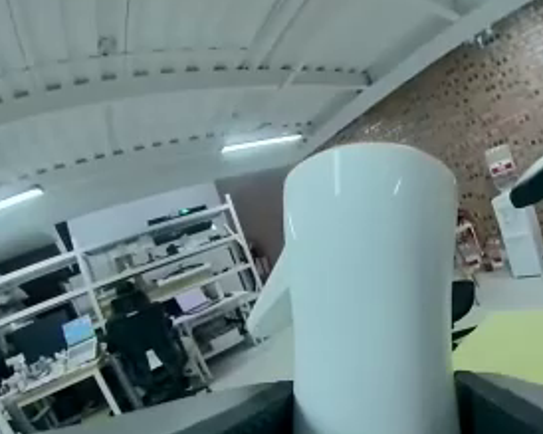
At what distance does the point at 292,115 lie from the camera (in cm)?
426.3

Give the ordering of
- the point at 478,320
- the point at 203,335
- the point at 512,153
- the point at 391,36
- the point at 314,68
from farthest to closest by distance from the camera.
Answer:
the point at 203,335 > the point at 314,68 > the point at 391,36 > the point at 512,153 > the point at 478,320

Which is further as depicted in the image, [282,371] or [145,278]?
[145,278]

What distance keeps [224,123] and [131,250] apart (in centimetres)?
195.2

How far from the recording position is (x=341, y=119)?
4.018 meters

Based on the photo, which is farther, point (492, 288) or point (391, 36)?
point (391, 36)

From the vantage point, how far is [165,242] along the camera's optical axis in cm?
414.7

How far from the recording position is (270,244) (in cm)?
575.0

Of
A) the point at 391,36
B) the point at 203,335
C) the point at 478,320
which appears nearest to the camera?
the point at 478,320

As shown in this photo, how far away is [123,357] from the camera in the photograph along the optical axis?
2.550 meters

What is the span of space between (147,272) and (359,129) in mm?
3332

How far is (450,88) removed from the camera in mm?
2567

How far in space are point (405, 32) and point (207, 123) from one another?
8.498 feet

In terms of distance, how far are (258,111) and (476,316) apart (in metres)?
3.478

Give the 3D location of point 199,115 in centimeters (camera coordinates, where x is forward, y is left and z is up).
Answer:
(362.2, 88.6, 118.6)

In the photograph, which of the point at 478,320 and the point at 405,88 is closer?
the point at 478,320

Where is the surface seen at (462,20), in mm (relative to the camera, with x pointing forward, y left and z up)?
(2242, -1716, 2007)

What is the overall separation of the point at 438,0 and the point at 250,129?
2.915 meters

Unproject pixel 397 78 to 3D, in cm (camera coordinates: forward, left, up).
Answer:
(309.9, -136.7, 165.4)

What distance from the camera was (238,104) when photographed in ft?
11.846

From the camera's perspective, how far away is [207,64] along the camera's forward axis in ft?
8.986

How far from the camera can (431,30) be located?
2.609 meters

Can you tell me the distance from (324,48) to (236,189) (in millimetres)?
3352
